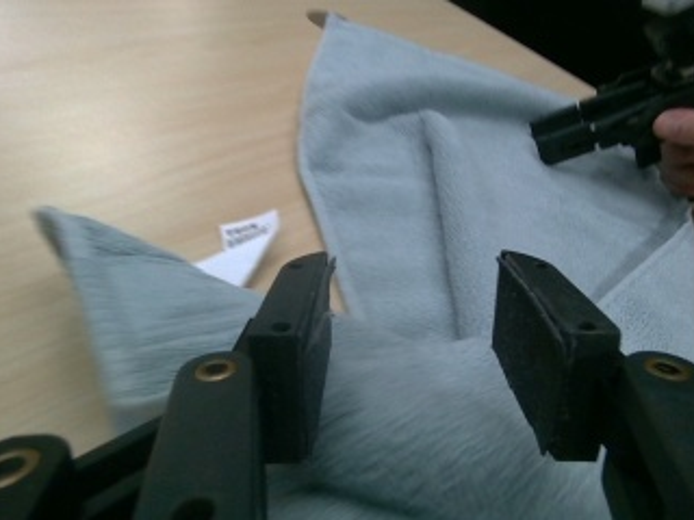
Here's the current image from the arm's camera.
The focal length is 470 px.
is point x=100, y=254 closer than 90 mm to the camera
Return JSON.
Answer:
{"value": false}
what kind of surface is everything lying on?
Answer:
it's a light wood-look tabletop.
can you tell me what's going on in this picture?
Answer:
a gripper's black jaws are over a rumpled cloth on a table, with another black gripper-like tool and part of a hand at the upper right.
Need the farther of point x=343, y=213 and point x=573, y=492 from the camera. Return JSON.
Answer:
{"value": "point x=343, y=213"}
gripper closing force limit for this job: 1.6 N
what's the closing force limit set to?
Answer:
1.6 N
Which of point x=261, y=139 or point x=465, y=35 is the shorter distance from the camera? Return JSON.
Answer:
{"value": "point x=261, y=139"}
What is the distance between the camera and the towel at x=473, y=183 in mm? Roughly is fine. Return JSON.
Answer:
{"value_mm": 305}
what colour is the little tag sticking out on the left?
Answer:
it's white with some dark print on it.
